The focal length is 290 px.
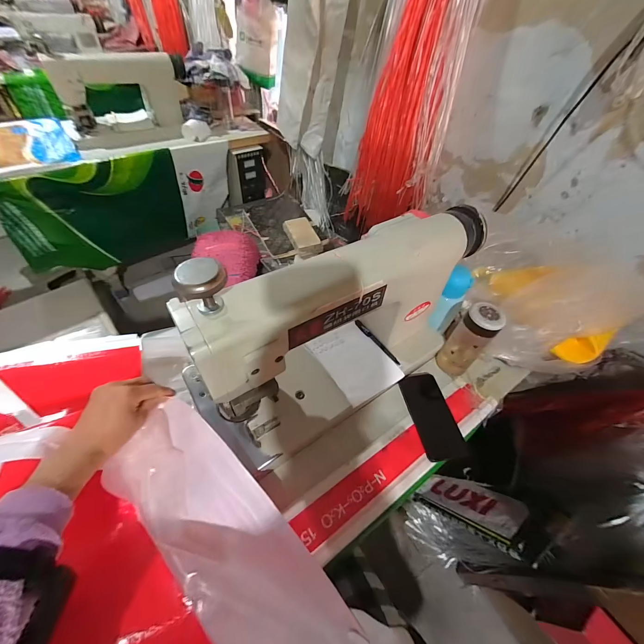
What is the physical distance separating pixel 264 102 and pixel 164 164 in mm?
838

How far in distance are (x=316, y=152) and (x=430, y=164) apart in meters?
0.62

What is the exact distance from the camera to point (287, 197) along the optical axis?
1.53 m

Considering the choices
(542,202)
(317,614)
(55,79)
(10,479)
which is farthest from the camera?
(55,79)

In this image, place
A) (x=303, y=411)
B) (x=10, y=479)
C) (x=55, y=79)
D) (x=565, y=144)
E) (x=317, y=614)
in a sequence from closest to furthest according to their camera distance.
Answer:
(x=10, y=479), (x=317, y=614), (x=303, y=411), (x=565, y=144), (x=55, y=79)

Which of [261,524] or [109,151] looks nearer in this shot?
[261,524]

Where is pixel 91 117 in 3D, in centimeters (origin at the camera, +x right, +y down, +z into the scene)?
(-93.1, -82.7, 117.1)

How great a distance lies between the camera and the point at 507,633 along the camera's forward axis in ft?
2.69

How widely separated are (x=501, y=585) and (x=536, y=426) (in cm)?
43.6

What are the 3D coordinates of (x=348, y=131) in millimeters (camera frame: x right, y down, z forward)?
(107, -778, 1181)

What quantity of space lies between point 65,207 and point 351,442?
1.42m

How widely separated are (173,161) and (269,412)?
4.192 ft

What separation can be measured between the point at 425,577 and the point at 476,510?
302mm

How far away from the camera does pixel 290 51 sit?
3.736ft

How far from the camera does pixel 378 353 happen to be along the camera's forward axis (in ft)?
1.90

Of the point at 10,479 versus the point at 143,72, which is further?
the point at 143,72

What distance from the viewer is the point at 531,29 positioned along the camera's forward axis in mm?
647

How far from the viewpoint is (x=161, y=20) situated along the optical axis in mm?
1782

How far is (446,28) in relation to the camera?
693mm

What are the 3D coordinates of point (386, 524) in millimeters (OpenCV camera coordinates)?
(215, 679, 973)

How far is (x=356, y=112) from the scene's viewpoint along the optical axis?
111.2 cm

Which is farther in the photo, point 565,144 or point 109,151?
point 109,151

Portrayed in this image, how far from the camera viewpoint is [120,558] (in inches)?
13.73
